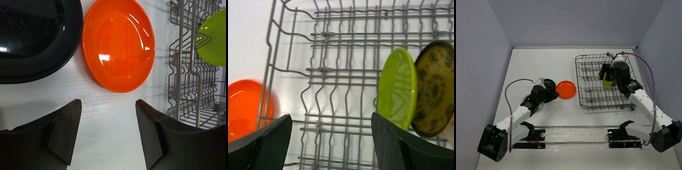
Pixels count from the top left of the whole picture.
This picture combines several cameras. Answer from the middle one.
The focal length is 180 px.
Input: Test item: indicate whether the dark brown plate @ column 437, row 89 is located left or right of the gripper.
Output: right
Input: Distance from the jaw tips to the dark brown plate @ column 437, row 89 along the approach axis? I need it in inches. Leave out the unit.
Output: 3.7
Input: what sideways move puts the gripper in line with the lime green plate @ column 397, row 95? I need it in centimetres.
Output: right 9.7
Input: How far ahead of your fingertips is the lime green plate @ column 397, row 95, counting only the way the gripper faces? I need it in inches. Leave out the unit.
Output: 3.4
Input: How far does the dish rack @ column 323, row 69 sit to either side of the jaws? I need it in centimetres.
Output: left 2.4
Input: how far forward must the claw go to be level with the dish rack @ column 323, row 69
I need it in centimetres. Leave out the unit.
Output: 20.3
